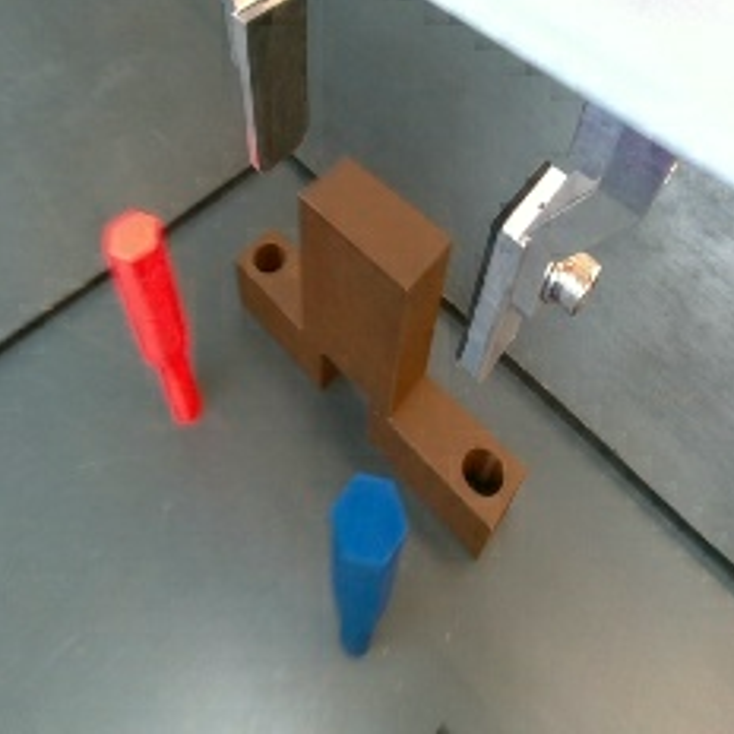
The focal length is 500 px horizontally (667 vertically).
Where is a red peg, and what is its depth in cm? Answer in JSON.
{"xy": [134, 248], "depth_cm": 19.7}
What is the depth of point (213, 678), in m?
0.214
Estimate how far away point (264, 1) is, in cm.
14.6
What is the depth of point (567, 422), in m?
0.279
